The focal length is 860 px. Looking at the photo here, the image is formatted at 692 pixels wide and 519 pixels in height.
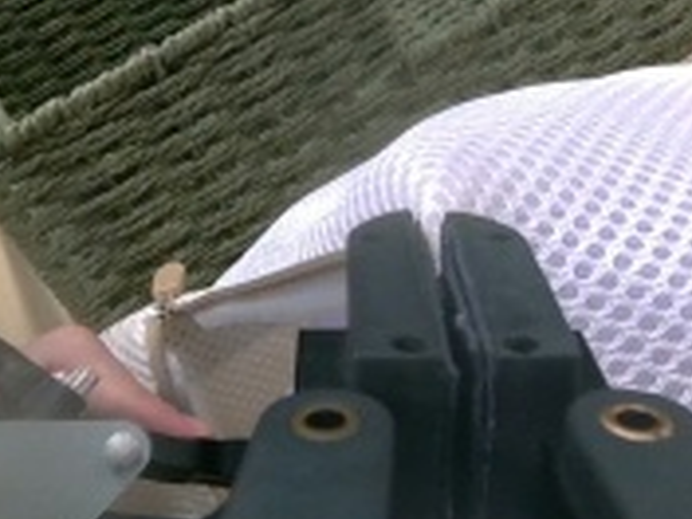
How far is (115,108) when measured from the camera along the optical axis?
0.274 metres

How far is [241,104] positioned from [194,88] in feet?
0.059

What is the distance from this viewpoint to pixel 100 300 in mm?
306

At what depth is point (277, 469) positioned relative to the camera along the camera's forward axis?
2.57 inches

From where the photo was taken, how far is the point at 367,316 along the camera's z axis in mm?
86

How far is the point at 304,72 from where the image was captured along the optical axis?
299 mm

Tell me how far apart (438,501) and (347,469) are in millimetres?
19

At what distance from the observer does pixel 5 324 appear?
408mm

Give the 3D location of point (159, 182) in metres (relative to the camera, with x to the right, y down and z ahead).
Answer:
(-0.064, -0.027, 0.294)

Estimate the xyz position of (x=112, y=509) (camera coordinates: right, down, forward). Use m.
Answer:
(-0.042, 0.045, 0.154)

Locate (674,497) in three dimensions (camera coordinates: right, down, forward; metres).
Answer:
(0.024, 0.017, 0.061)

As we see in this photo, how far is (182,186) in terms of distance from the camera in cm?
29.9

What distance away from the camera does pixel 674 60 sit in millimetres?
380

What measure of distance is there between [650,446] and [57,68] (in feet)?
1.638

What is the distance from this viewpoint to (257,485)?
63 millimetres

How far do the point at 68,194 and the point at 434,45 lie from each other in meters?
0.142

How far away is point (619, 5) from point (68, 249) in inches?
9.40
